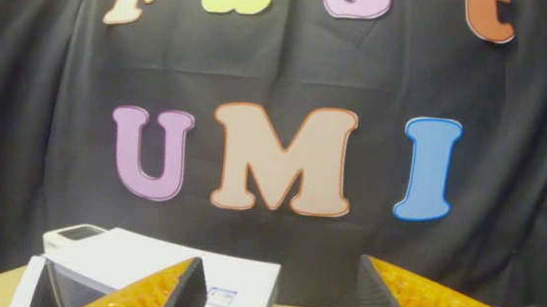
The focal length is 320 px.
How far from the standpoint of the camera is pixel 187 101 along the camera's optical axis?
84.2cm

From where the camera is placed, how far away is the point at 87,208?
0.880 m

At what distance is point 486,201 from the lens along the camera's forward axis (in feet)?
2.459

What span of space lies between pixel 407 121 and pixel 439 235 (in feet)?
1.279

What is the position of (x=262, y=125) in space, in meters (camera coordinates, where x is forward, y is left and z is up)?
(0.825, 0.029, 0.083)

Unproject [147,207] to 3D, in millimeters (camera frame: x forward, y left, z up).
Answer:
(869, 375, -188)

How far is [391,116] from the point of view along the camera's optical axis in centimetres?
79.9

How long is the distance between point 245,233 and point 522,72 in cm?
100.2

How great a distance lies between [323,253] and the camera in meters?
0.844

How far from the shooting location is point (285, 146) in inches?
32.62

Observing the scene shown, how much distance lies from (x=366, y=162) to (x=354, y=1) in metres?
0.524

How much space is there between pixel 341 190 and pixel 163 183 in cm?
49.9

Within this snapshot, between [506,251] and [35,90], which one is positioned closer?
[506,251]

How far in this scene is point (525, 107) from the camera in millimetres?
706

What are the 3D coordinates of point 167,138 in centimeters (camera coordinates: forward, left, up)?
(84.5, 29.8, 4.5)

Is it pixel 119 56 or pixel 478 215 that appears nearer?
pixel 478 215

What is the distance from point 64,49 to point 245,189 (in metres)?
0.879

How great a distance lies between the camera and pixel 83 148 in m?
0.875

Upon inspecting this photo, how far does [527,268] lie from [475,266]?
0.650 feet

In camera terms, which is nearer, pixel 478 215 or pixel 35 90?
pixel 478 215

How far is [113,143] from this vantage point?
864mm
